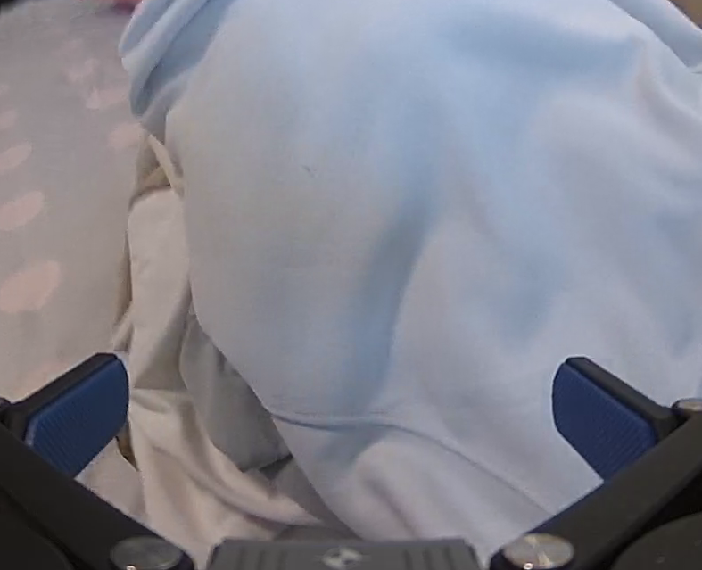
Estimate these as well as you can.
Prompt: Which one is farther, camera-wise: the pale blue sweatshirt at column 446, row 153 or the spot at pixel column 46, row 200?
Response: The spot at pixel column 46, row 200 sits farther back.

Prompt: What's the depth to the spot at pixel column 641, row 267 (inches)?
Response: It's roughly 10.3 in from the lens.

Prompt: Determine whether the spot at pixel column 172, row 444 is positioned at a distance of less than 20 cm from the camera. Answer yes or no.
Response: No.

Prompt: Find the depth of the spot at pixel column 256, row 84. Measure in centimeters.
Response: The depth is 27.2 cm.

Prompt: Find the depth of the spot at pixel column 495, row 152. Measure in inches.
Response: About 10.4 in.

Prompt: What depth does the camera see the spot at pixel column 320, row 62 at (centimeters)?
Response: I'd say 26.4 cm.

